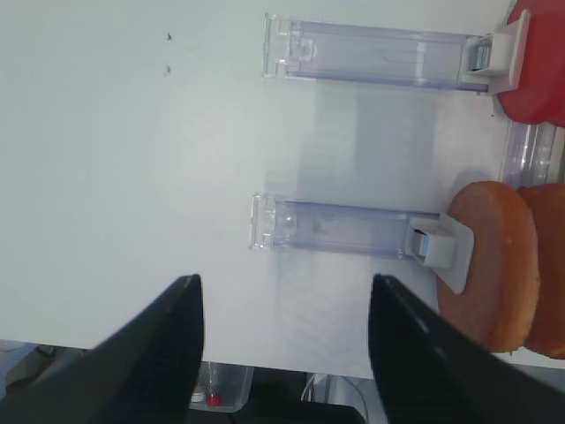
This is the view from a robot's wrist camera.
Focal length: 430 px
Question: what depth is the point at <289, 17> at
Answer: 11.1 inches.

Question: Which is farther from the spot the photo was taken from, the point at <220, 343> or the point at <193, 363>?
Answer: The point at <220, 343>.

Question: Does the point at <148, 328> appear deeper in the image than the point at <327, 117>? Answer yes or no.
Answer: No.

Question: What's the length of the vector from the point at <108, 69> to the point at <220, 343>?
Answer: 8.2 inches.

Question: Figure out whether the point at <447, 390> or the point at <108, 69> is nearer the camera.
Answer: The point at <447, 390>.

